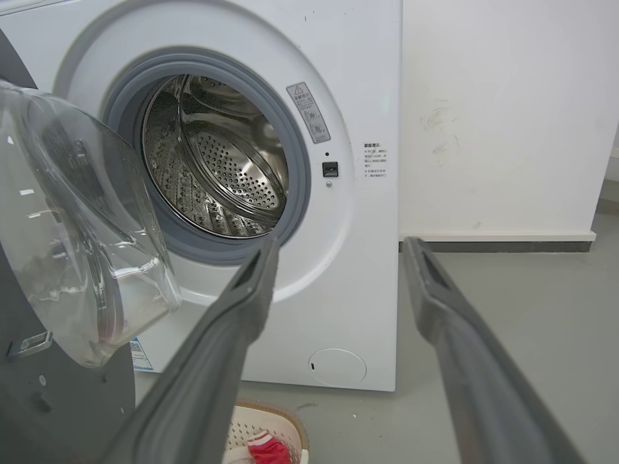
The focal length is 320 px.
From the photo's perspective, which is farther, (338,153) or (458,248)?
(458,248)

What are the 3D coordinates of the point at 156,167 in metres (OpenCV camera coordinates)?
(-0.351, -0.149, 0.759)

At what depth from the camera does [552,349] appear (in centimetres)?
68.4

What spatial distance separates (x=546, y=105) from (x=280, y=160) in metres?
0.75

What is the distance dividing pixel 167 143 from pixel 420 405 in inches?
32.58

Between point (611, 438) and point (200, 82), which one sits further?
point (200, 82)

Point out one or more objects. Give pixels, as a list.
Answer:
- glass bowl [73, 220]

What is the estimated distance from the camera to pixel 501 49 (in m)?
0.79

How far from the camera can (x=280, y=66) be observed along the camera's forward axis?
16.12 inches

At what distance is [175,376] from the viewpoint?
2.75 inches

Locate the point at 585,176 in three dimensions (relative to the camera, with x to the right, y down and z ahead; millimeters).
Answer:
(824, -167, 881)

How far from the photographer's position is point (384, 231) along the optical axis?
463mm

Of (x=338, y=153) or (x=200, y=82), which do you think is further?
(x=200, y=82)

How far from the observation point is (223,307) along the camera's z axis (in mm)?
88

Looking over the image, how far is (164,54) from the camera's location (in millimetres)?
439

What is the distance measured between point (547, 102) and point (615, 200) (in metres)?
0.68

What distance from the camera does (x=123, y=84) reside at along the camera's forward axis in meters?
0.47

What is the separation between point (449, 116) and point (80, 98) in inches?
33.65
